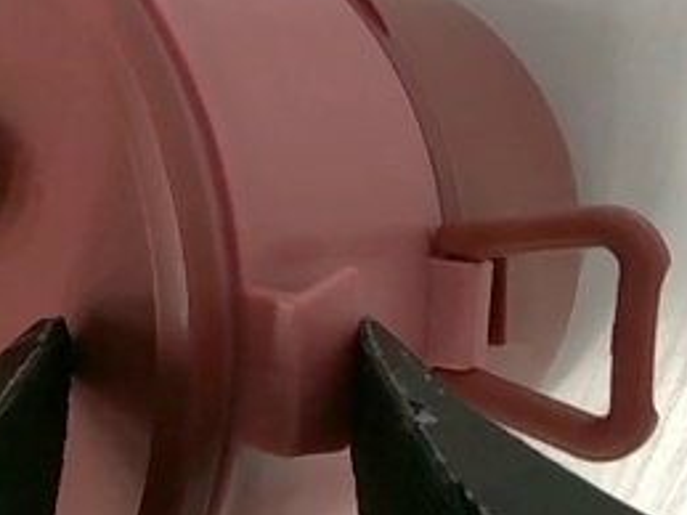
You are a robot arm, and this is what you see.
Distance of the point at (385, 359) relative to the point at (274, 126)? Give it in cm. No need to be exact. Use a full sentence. The point at (385, 359) lies at a distance from the point at (274, 126) of about 4 cm.
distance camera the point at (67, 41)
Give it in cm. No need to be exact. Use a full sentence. From where the picture was taken, the point at (67, 41) is about 14 cm away.
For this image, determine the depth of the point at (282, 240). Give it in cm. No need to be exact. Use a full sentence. The point at (282, 240) sits 14 cm from the camera.
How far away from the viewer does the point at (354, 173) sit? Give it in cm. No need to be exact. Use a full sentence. In camera coordinates, the point at (354, 173) has a depth of 15 cm.
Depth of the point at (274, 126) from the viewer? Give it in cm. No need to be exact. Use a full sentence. The depth of the point at (274, 126) is 14 cm.
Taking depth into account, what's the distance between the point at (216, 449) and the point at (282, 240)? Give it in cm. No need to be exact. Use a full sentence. The real-world distance between the point at (216, 449) and the point at (282, 240) is approximately 3 cm.
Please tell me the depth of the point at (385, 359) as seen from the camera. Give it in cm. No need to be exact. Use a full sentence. The distance from the camera to the point at (385, 359) is 13 cm.
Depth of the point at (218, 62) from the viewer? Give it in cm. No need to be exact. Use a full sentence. The distance between the camera and the point at (218, 62) comes out to 14 cm.
